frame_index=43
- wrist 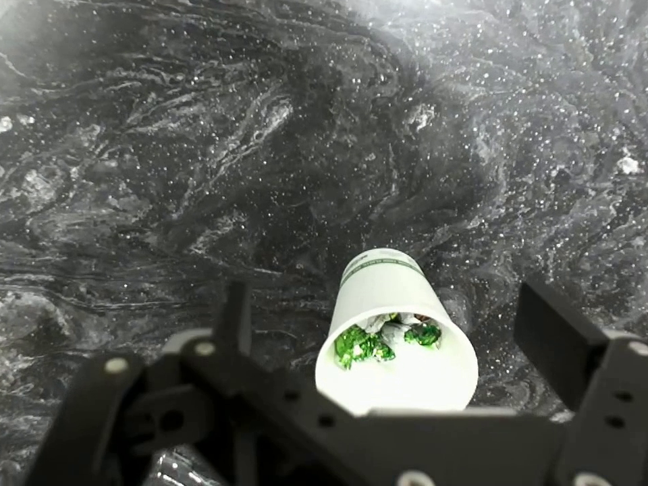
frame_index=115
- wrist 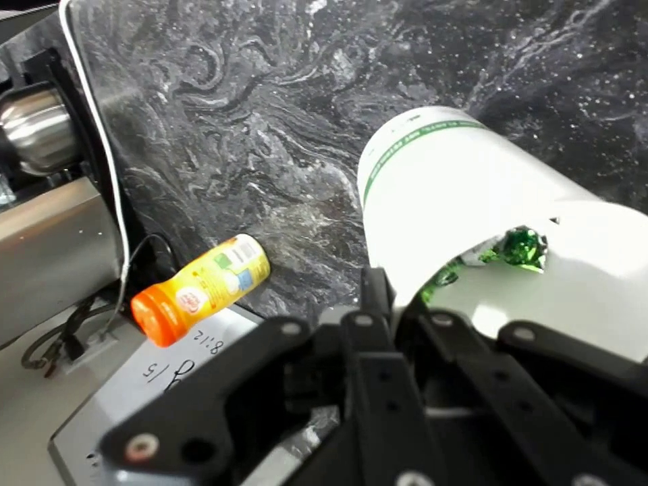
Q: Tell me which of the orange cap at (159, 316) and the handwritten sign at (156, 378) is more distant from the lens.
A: the handwritten sign
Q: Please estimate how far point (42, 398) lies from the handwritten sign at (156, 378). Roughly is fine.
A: 21 centimeters
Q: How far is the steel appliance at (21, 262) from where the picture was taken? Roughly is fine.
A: 78 centimeters
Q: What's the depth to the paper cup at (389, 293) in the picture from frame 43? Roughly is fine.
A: 29 centimeters
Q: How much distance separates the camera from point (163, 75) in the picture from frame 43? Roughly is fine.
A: 33 centimeters
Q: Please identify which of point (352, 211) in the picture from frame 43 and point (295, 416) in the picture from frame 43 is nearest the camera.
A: point (295, 416) in the picture from frame 43
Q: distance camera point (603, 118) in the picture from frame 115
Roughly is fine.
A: 29 centimeters
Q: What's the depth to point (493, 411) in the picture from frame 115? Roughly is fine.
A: 9 centimeters
